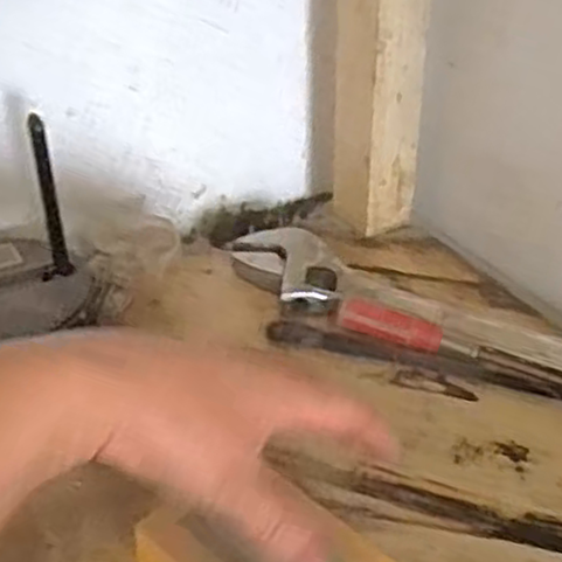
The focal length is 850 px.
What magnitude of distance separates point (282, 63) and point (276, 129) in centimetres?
4.6

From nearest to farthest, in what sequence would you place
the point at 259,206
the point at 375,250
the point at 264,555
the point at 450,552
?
the point at 264,555
the point at 450,552
the point at 375,250
the point at 259,206

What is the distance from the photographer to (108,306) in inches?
19.76

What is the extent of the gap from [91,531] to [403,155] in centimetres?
31.4

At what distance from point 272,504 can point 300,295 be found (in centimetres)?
22.0

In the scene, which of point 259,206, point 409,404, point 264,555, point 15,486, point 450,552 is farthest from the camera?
point 259,206

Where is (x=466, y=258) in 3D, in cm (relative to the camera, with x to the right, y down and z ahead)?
(12.6, -1.5, 57.3)

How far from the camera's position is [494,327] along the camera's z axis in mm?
493

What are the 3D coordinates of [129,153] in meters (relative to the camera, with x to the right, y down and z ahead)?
(-0.096, -0.081, 0.556)

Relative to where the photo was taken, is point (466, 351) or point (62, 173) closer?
point (466, 351)

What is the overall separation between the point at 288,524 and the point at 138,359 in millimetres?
80

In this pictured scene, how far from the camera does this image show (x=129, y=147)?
554mm

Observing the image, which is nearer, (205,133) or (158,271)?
(158,271)

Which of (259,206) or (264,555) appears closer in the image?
(264,555)

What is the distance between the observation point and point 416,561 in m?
0.364

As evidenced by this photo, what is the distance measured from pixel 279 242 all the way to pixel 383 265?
0.234ft

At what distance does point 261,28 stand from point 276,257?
147mm

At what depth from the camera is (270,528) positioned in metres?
0.300

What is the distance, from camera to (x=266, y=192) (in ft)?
2.055

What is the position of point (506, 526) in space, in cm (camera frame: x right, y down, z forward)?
(10.4, 11.3, 38.4)

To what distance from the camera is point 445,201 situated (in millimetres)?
570

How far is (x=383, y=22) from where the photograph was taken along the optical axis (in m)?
0.503

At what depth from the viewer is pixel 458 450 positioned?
421 millimetres
